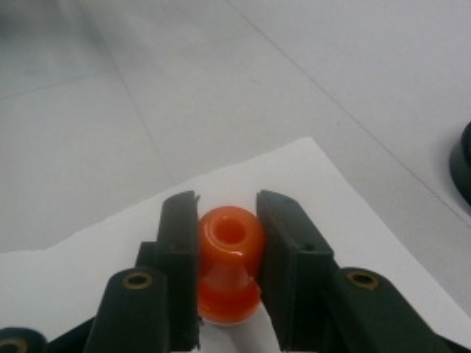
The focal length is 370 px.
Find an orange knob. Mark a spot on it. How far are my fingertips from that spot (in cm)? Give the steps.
Where the fingertips would meet: at (224, 223), depth ≈ 11.2 cm
Orange knob: at (232, 235), depth ≈ 9.4 cm
Ahead = object depth - fingertip depth = 9.4 - 11.2 = -1.8 cm
Right of the fingertips ≈ 0.1 cm
Down from the fingertips ≈ 0.2 cm
Distance = √(ahead² + right² + down²) = √((-1.8)² + 0.1² + 0.2²) = 1.8 cm
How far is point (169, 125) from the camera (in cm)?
17.8
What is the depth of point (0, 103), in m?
0.197
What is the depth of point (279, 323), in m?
0.079
